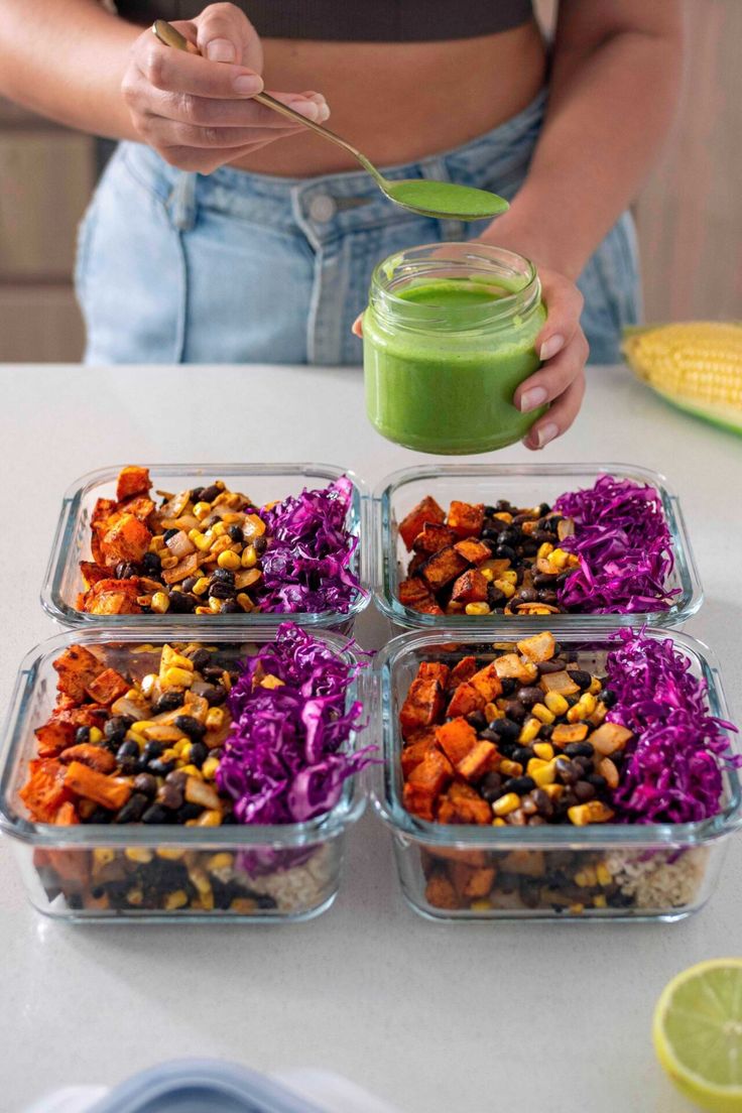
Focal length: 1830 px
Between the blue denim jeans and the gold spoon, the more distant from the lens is the blue denim jeans.
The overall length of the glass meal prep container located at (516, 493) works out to 16.1 cm.
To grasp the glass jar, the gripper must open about 8.0 cm.
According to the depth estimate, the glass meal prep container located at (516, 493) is 95.4 cm from the camera.
